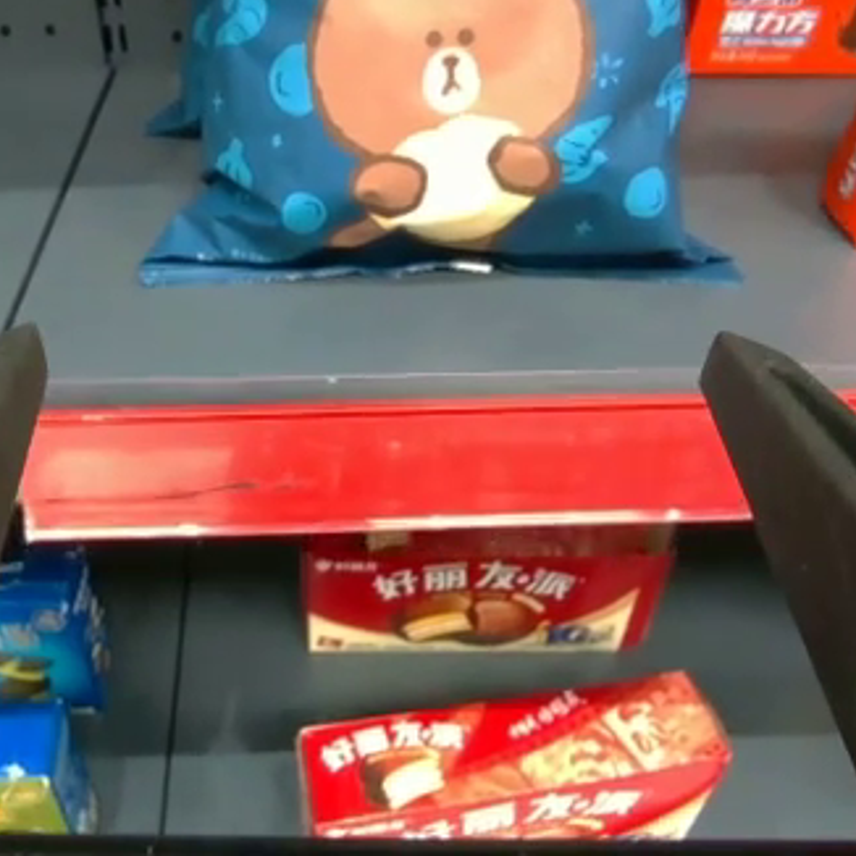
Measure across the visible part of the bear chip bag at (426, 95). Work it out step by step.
Physical size ≈ 15.8 cm
Edge pixels: (207, 98), (687, 93)
Size in the image = sqrt((687 - 207)^2 + (98 - 93)^2) = 480 px
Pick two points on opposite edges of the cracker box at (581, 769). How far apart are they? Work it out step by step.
Physical size ≈ 24.5 cm
Edge pixels: (308, 810), (729, 747)
Size in the image = sqrt((729 - 308)^2 + (810 - 747)^2) = 426 px
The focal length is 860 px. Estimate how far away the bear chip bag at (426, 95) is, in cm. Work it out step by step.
Depth = focal length * physical size / size in the image = 860 * 15.8 / 480 = 28.3 cm
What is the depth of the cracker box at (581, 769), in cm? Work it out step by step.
Depth = focal length * physical size / size in the image = 860 * 24.5 / 426 = 49.5 cm
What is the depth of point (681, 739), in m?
0.497
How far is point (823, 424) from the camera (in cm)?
10.4
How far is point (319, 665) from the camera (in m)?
0.646
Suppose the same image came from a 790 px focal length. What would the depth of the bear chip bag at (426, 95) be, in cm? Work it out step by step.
Depth = focal length * physical size / size in the image = 790 * 15.8 / 480 = 26.0 cm
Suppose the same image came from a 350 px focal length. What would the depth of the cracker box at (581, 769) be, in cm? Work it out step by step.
Depth = focal length * physical size / size in the image = 350 * 24.5 / 426 = 20.1 cm
